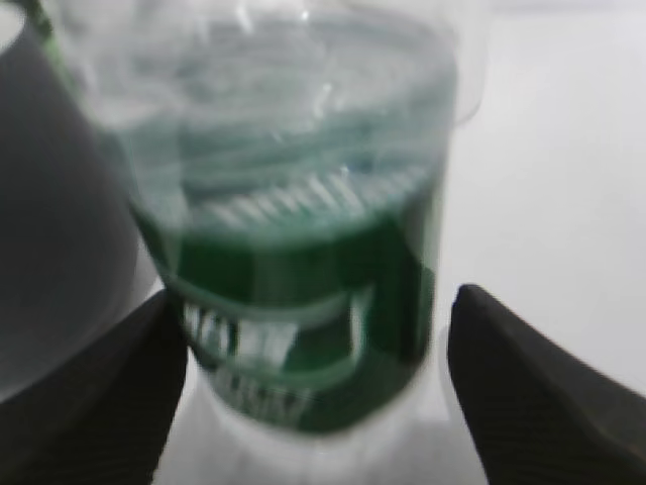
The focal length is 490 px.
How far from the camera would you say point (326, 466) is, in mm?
125 millimeters
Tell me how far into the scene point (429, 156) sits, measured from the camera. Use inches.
8.6 inches
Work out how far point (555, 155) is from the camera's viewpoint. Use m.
0.214 meters
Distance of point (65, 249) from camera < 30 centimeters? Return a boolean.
True
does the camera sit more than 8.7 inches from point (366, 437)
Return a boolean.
False
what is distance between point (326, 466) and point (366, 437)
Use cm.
1.3 centimeters
